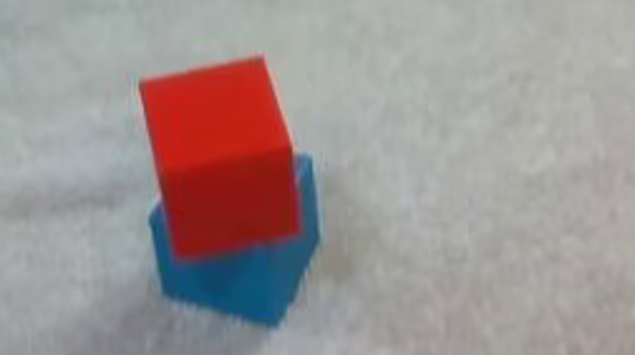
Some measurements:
If this picture were projected onto a screen, which side would the red cube at (x=217, y=129) be on for the audience in front: right or left?

left

If this photo were printed mirror-reversed across a two-page spread, which page would the red cube at (x=217, y=129) be on, right or left?

right

